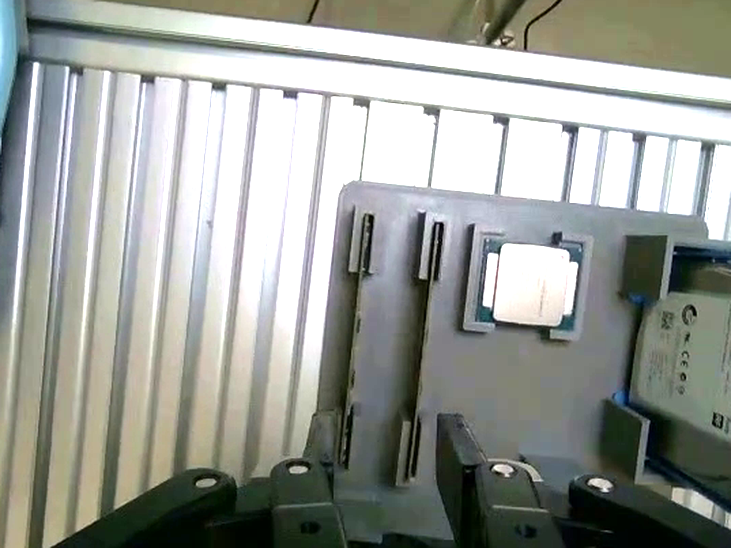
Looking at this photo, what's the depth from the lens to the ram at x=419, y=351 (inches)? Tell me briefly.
About 11.9 in.
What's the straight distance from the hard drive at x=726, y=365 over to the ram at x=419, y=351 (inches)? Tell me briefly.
Just about 5.6 in.
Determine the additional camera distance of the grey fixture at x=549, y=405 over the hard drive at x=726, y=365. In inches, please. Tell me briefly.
About 2.8 in.
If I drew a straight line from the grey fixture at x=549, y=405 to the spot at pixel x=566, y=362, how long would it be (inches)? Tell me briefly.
Somewhere around 1.0 in.
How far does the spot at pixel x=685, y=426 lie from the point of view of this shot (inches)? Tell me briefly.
Somewhere near 10.1 in.
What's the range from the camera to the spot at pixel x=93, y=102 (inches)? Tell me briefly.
I'd estimate 11.5 in.
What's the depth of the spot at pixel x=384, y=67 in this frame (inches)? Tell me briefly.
It's 12.1 in away.
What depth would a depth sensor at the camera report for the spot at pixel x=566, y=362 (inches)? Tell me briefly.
12.0 in from the camera.
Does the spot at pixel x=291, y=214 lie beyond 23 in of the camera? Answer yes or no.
no
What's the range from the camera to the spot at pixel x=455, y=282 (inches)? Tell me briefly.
Around 11.8 in.
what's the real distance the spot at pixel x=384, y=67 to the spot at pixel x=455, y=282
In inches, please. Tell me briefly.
Somewhere around 5.1 in.
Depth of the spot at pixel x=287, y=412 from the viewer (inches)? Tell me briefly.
Estimated at 12.1 in.
